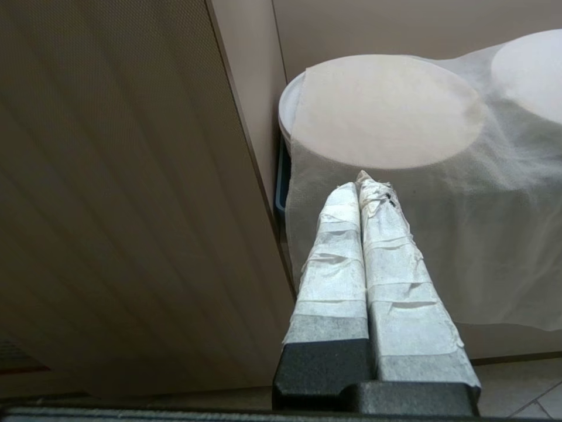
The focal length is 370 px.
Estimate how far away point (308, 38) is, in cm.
57.2
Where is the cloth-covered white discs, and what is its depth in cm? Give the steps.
Pixel: (385, 109)
Opposite edges: (297, 105), (485, 119)
Apparent size = √((485 - 297)² + (119 - 105)²) = 189 px
True size ≈ 20.7 cm
Distance from the camera = focal length × true size / apparent size = 370 × 20.7 / 189 = 40.5 cm
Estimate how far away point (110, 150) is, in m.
0.348
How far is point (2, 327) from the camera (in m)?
0.578
